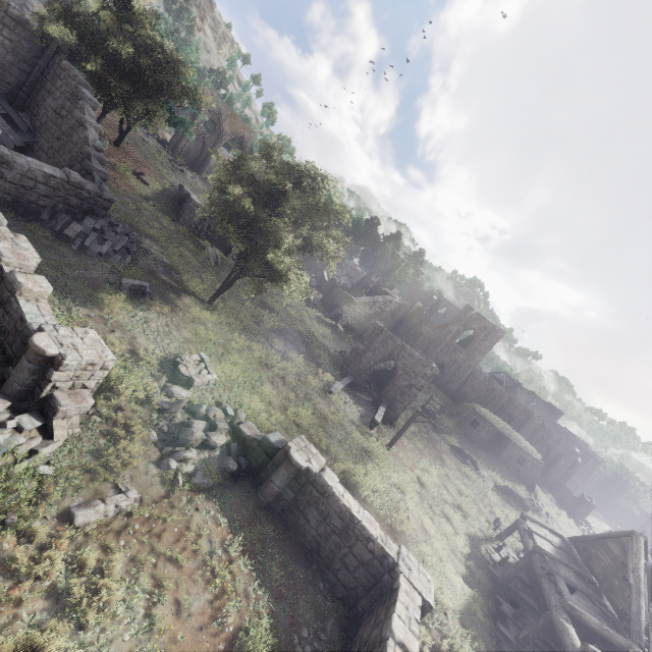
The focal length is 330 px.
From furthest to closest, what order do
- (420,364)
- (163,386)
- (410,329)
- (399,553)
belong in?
(410,329), (420,364), (163,386), (399,553)

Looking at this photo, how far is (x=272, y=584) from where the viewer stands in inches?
343

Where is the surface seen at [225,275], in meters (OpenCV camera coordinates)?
(-7.79, -3.91, 25.30)

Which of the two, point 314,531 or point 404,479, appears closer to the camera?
point 314,531

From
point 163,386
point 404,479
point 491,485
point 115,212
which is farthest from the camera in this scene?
point 491,485

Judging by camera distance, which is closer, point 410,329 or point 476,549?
point 476,549

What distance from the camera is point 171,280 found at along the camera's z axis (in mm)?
17984

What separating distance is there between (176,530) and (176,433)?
2.84m

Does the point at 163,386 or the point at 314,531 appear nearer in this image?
the point at 314,531

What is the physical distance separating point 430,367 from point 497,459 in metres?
17.5

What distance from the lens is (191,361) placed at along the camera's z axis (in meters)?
12.8

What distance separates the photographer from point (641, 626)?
1263cm

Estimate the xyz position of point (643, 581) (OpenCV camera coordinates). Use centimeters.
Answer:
(1368, 1100, 1405)

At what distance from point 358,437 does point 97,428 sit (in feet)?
40.6

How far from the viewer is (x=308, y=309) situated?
34.3m

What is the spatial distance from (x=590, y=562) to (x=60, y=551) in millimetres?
23348

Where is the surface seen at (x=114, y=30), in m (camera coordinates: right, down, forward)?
(-11.71, -16.40, 18.06)

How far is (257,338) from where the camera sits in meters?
20.4

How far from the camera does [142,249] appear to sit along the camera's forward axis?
18.5 metres

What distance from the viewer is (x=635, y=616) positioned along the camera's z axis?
1291cm

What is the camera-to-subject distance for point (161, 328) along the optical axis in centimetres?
1402

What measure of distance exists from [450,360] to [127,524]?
41.6 meters

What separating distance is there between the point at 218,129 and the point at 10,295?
45638mm
